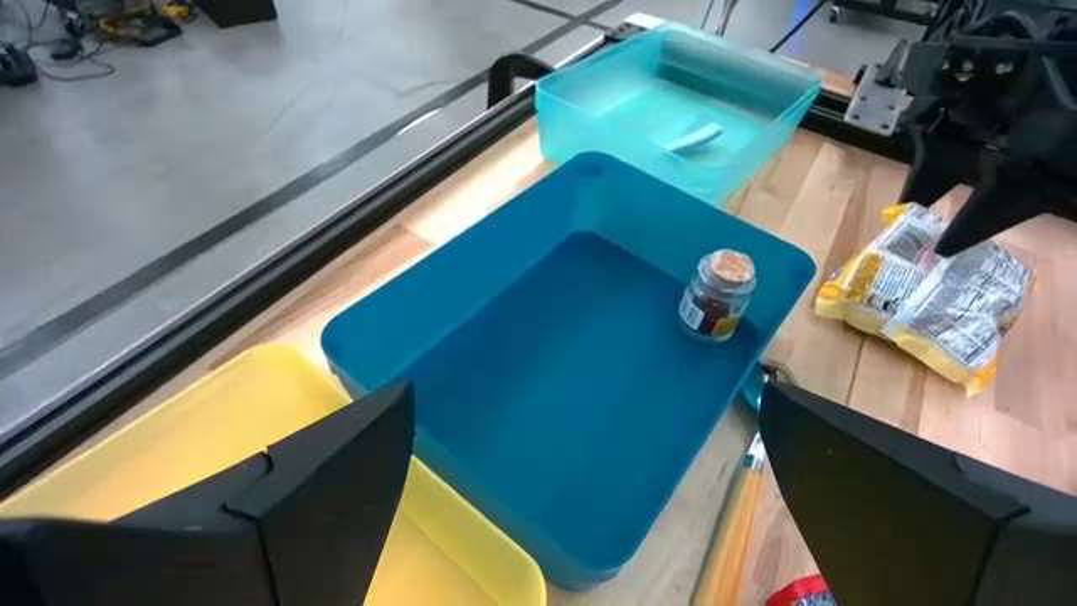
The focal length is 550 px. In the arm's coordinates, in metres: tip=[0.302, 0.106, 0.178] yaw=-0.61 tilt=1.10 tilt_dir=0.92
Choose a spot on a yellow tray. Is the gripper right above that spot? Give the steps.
Yellow tray: pixel (450, 564)
Where the gripper would land: (545, 590)
Error right in the image ≈ -0.042 m
Error up in the image ≈ 0.029 m
Image right, in the arm's axes = (cos(yaw), sin(yaw)) = (cos(-0.61), sin(-0.61)) = (0.820, -0.573)
Image up, in the arm's axes = (-sin(yaw), cos(yaw)) = (0.573, 0.820)
Move = error right * image right + error up * image up = -0.042 * (0.820, -0.573) + 0.029 * (0.573, 0.820) = (-0.018, 0.048) m
Goal = tip + move = (0.302, 0.106) + (-0.018, 0.048) = (0.284, 0.154) m
Distance to move = sqrt((-0.018)^2 + 0.048^2) = 0.051 m
Lined up (within 0.02 m)? 0.051 >= 0.02, so no
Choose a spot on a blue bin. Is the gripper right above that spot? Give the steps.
Blue bin: pixel (574, 396)
Where the gripper would land: (545, 590)
Error right in the image ≈ 0.024 m
Error up in the image ≈ 0.134 m
Image right, in the arm's axes = (cos(yaw), sin(yaw)) = (cos(-0.61), sin(-0.61)) = (0.820, -0.573)
Image up, in the arm's axes = (-sin(yaw), cos(yaw)) = (0.573, 0.820)
Move = error right * image right + error up * image up = 0.024 * (0.820, -0.573) + 0.134 * (0.573, 0.820) = (0.096, 0.096) m
Goal = tip + move = (0.302, 0.106) + (0.096, 0.096) = (0.398, 0.202) m
Distance to move = sqrt(0.096^2 + 0.096^2) = 0.136 m
Lined up (within 0.02 m)? 0.136 >= 0.02, so no
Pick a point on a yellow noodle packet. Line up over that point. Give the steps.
Yellow noodle packet: pixel (936, 303)
Where the gripper would land: (545, 590)
Error right in the image ≈ 0.268 m
Error up in the image ≈ 0.194 m
Image right, in the arm's axes = (cos(yaw), sin(yaw)) = (cos(-0.61), sin(-0.61)) = (0.820, -0.573)
Image up, in the arm's axes = (-sin(yaw), cos(yaw)) = (0.573, 0.820)
Move = error right * image right + error up * image up = 0.268 * (0.820, -0.573) + 0.194 * (0.573, 0.820) = (0.331, 0.006) m
Goal = tip + move = (0.302, 0.106) + (0.331, 0.006) = (0.633, 0.112) m
Distance to move = sqrt(0.331^2 + 0.006^2) = 0.331 m
Lined up before the move (within 0.02 m)? 0.331 >= 0.02, so no
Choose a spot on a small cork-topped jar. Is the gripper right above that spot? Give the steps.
Small cork-topped jar: pixel (719, 288)
Where the gripper would land: (545, 590)
Error right in the image ≈ 0.111 m
Error up in the image ≈ 0.185 m
Image right, in the arm's axes = (cos(yaw), sin(yaw)) = (cos(-0.61), sin(-0.61)) = (0.820, -0.573)
Image up, in the arm's axes = (-sin(yaw), cos(yaw)) = (0.573, 0.820)
Move = error right * image right + error up * image up = 0.111 * (0.820, -0.573) + 0.185 * (0.573, 0.820) = (0.197, 0.088) m
Goal = tip + move = (0.302, 0.106) + (0.197, 0.088) = (0.499, 0.194) m
Distance to move = sqrt(0.197^2 + 0.088^2) = 0.216 m
Lined up (within 0.02 m)? 0.216 >= 0.02, so no
